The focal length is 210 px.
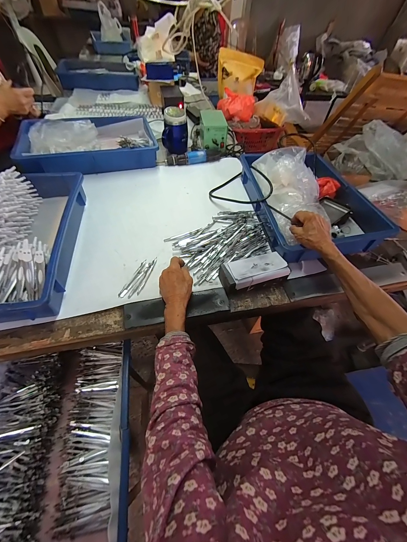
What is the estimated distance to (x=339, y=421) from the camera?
0.276m

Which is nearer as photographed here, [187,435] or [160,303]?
[187,435]

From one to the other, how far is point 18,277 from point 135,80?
5.234 ft

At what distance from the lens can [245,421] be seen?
1.208ft

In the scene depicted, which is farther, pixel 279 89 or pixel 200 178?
pixel 279 89

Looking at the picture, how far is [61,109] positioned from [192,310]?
1.304m

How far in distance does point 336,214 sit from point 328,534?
663 millimetres

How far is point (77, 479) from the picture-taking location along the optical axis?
0.403 m

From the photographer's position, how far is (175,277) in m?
0.421

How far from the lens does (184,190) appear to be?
72.4 centimetres

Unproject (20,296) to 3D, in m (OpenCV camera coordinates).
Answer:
(-0.338, 0.049, 0.399)

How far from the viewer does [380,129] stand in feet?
2.632

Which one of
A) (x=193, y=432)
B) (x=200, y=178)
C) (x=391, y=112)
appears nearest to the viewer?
(x=193, y=432)

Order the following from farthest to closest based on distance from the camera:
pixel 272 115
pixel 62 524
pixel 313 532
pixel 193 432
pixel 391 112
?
1. pixel 391 112
2. pixel 272 115
3. pixel 62 524
4. pixel 193 432
5. pixel 313 532

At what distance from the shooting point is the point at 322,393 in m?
0.451

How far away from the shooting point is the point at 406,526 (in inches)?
6.10

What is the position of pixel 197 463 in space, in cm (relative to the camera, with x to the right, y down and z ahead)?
(-0.7, 21.8, 23.8)

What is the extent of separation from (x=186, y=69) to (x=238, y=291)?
1.822 m

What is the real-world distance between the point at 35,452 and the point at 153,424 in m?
0.302

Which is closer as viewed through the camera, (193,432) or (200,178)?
(193,432)

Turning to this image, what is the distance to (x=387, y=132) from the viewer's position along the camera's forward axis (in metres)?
0.795

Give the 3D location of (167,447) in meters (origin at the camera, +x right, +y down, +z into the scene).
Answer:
(-0.045, 0.218, 0.261)

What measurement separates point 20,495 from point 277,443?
45.2 centimetres
